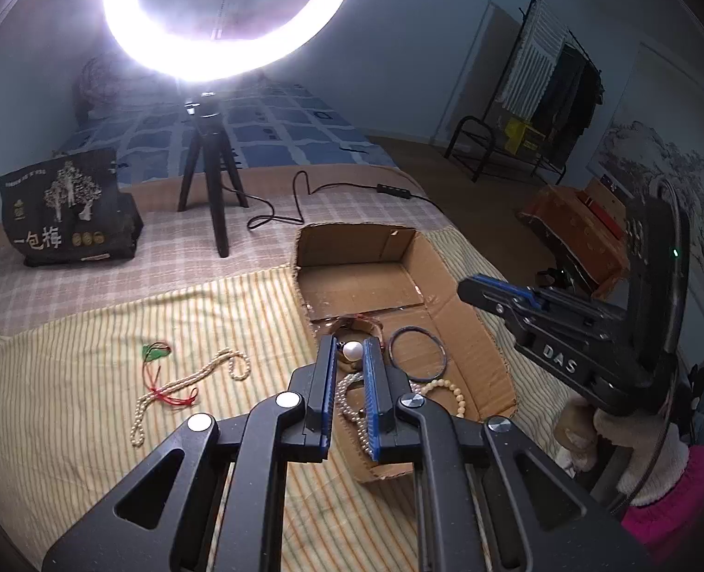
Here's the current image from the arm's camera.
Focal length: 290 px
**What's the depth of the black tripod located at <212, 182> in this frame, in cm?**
29.3

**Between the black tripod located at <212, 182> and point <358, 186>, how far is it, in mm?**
303

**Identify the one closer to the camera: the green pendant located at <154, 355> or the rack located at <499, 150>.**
green pendant

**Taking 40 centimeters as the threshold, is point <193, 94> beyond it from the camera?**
no

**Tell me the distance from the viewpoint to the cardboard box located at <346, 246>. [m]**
0.345

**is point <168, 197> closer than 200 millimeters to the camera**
no

